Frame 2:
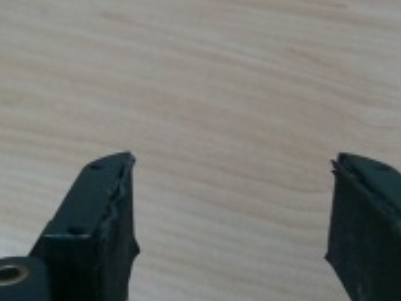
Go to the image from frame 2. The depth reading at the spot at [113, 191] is 0.09 m.
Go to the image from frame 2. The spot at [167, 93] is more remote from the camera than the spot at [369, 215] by 0.16 m.
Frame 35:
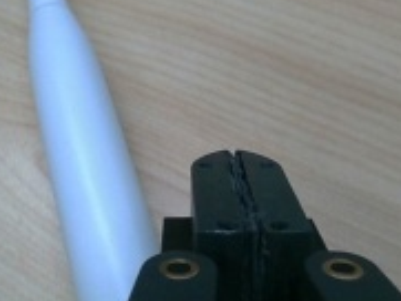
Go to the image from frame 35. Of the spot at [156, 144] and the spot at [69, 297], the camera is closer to the spot at [69, 297].
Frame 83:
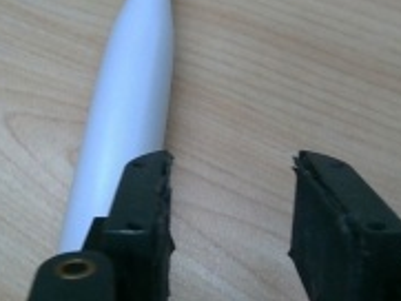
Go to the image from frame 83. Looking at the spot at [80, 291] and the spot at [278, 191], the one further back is the spot at [278, 191].
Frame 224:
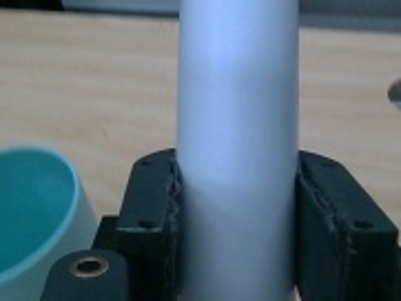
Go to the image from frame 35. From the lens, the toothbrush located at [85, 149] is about 0.14 m away.
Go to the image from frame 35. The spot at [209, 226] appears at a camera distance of 0.08 m.
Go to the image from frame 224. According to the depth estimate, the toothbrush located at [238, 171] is 0.09 m from the camera.
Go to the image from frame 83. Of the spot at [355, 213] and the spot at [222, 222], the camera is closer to the spot at [355, 213].
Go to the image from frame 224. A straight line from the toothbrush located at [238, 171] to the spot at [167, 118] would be 0.32 m long.
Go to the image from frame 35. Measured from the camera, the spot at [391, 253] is 0.14 m away.
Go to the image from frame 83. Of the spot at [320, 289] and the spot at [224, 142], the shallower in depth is the spot at [320, 289].
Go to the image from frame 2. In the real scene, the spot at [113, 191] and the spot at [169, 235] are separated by 0.11 m, point to point.
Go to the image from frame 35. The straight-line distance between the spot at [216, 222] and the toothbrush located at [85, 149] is 0.07 m.
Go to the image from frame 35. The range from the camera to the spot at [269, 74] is 0.18 m.
